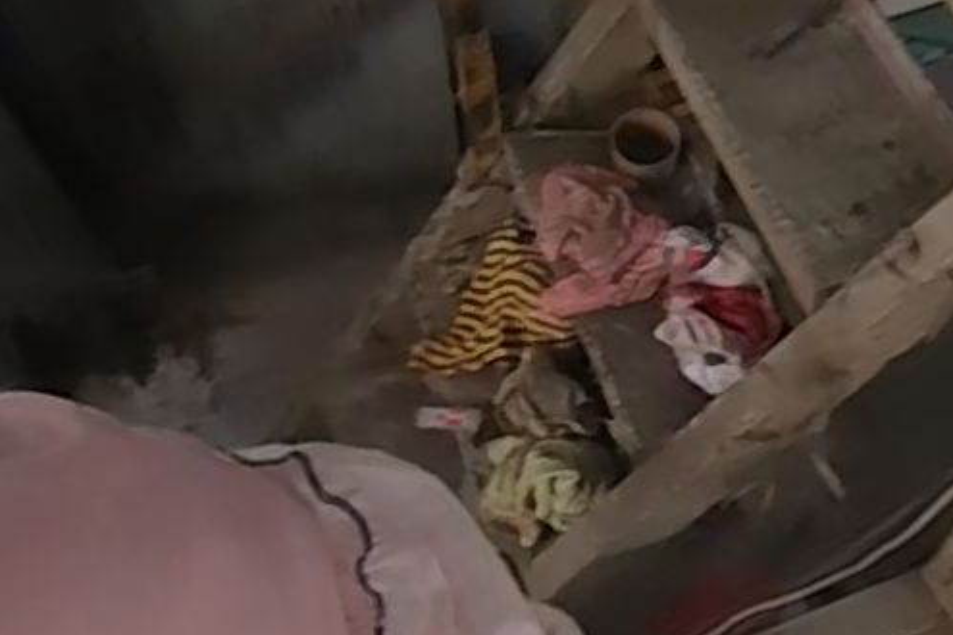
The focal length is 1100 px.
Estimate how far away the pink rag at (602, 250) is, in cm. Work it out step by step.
Edge pixels: (573, 164), (573, 319)
Real span ≈ 17.8 cm
Apparent span = 319 - 164 = 155 px
Distance from the camera = focal length * real span / apparent span = 1100 * 17.8 / 155 = 126.3 cm
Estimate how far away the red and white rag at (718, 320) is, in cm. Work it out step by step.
Edge pixels: (717, 224), (717, 396)
Real span ≈ 18.0 cm
Apparent span = 396 - 224 = 172 px
Distance from the camera = focal length * real span / apparent span = 1100 * 18.0 / 172 = 115.1 cm
